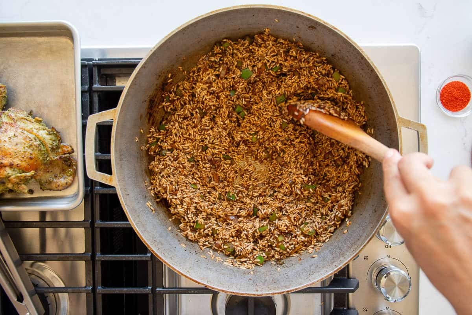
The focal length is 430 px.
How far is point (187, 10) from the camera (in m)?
0.674
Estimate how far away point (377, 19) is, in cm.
68.2
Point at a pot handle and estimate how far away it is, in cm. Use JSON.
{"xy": [92, 146], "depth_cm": 55.6}
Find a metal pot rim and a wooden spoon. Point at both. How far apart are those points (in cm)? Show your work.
Metal pot rim: pixel (131, 80), depth: about 54.3 cm
Wooden spoon: pixel (340, 130), depth: about 55.2 cm
Difference in the image plane: about 27.0 cm
Depth difference = 55.2 - 54.3 = 0.9 cm
Total distance = sqrt(difference in the image plane^2 + depth difference^2) = sqrt(27.0^2 + 0.9^2) = 27.0 cm
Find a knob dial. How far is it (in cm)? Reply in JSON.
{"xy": [392, 283], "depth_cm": 61.4}
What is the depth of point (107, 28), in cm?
68.1
